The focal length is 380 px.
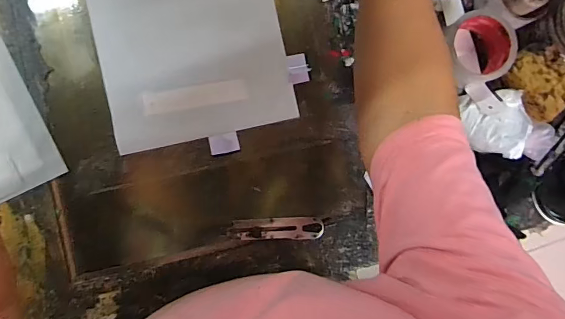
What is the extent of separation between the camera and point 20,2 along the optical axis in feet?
1.610

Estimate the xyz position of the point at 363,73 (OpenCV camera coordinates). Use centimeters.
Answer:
(8.0, -8.6, 38.3)

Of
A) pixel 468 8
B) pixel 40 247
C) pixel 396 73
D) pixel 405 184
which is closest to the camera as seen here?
pixel 405 184

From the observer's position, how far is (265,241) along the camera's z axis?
52.8 centimetres

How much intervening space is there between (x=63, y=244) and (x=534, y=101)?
66.1 cm

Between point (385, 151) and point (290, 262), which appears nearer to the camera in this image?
point (385, 151)

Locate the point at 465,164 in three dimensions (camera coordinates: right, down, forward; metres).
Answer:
(0.146, 0.004, 0.314)

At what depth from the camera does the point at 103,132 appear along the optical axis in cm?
49.8

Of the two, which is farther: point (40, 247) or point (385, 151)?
point (40, 247)

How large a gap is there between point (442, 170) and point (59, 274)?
483 mm

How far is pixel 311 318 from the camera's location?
0.321m

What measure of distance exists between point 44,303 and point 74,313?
0.041m

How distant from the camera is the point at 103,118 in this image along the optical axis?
1.642ft

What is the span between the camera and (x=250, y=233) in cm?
52.5

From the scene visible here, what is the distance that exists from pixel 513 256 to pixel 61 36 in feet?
1.843

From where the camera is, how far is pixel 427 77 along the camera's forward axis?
0.350m

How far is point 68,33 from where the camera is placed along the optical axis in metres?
0.503

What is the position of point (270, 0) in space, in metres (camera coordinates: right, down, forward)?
(-0.017, -0.221, 0.528)

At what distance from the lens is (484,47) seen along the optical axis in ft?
1.770

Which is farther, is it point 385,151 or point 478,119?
point 478,119

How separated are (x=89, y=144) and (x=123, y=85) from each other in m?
0.090

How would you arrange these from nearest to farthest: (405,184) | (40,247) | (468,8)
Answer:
(405,184)
(40,247)
(468,8)

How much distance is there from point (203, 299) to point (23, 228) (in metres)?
0.269
